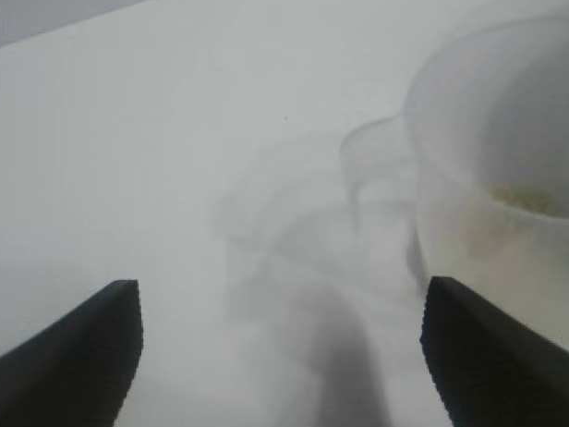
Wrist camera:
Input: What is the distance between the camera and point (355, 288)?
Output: 18.5 cm
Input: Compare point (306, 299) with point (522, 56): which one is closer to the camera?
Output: Point (306, 299)
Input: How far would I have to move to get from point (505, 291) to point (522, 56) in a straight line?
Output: 13.2 cm
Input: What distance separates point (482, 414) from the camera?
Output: 9.5 cm
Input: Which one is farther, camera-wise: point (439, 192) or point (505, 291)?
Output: Point (439, 192)
